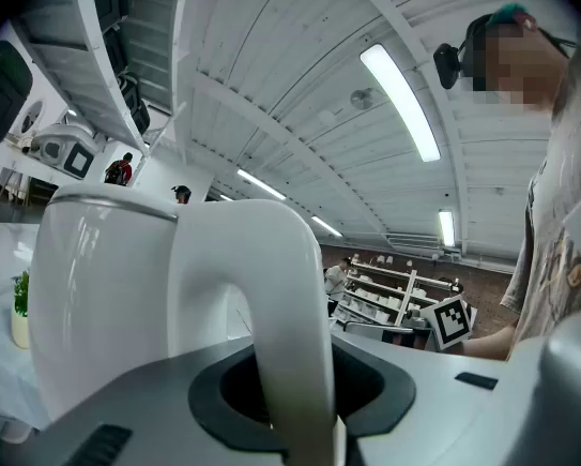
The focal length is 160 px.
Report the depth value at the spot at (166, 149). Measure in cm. 375.6
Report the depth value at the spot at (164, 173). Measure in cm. 383.0
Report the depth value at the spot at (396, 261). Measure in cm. 366.5
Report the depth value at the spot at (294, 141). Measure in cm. 235.6
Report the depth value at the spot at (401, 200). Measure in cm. 264.1
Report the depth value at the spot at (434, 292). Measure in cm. 270.3
